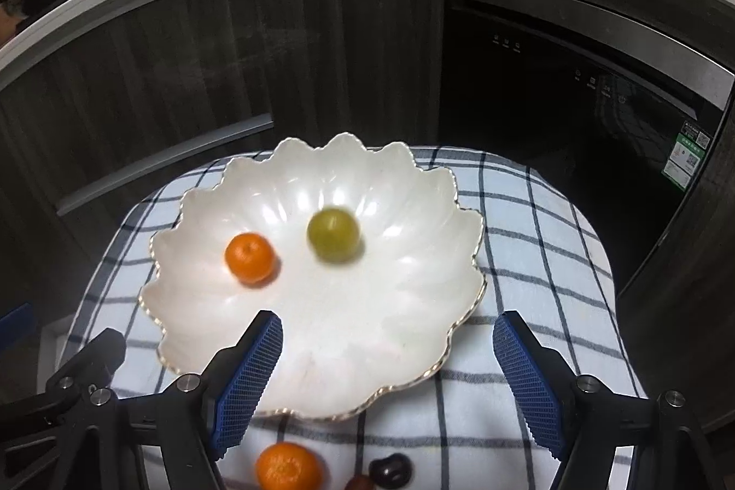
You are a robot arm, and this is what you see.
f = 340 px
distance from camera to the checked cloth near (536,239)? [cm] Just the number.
32.2

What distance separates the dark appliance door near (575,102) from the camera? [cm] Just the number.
44.2

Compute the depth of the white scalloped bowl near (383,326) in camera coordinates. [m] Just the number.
0.261

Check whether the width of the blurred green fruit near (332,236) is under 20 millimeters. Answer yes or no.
No.

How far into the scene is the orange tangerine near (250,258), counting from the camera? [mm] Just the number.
273

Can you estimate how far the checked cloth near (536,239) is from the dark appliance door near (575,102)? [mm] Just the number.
273

